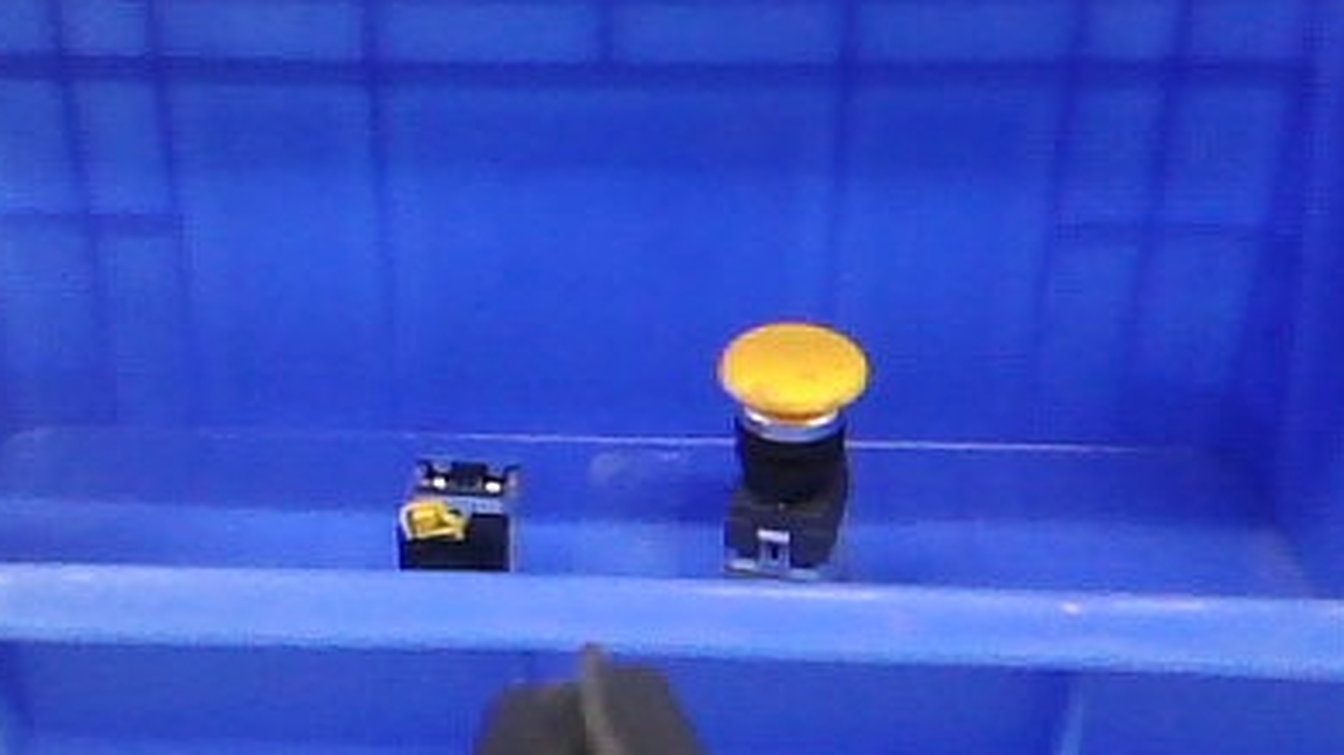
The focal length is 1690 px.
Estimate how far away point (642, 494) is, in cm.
53.1
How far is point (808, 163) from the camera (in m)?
0.51
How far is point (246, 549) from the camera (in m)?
0.51
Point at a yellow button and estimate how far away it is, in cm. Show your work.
Pixel: (790, 370)
Edge pixels: (721, 374), (870, 374)
Size in the image = 870 − 721 = 149 px
Actual size ≈ 3.8 cm
Depth = focal length × actual size / size in the image = 1690 × 3.8 / 149 = 43.1 cm
